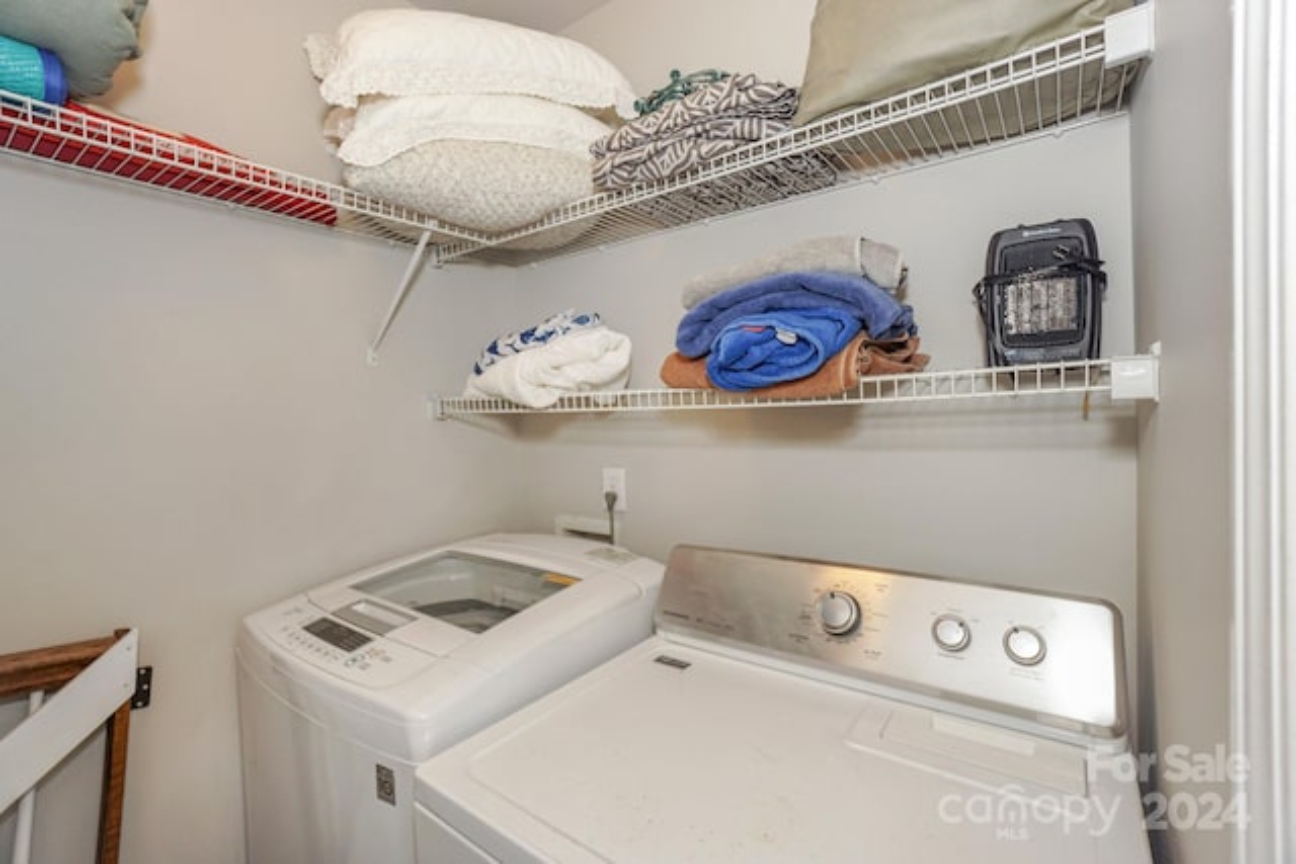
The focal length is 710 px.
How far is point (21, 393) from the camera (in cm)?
113.1
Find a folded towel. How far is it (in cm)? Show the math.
Pixel: (823, 377)
Edge pixels: (663, 381), (930, 359)
Size in pixels = √((930 - 663)² + (381 - 359)²) = 268 px
Actual size ≈ 40.8 cm
Distance from the camera = focal length · actual size / size in pixels = 710 · 40.8 / 268 = 108.1 cm
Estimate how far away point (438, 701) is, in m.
0.958
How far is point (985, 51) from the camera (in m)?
0.933
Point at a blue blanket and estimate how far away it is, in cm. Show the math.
Pixel: (794, 298)
Edge pixels: (681, 320), (908, 306)
Size in pixels = √((908 - 681)² + (320 - 306)²) = 227 px
Actual size ≈ 34.8 cm
Distance from the camera = focal length · actual size / size in pixels = 710 · 34.8 / 227 = 108.8 cm
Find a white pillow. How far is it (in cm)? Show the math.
Pixel: (460, 61)
Edge pixels: (306, 45), (626, 81)
Size in pixels = √((626 - 306)² + (81 - 45)²) = 322 px
Actual size ≈ 55.1 cm
Distance from the camera = focal length · actual size / size in pixels = 710 · 55.1 / 322 = 121.5 cm
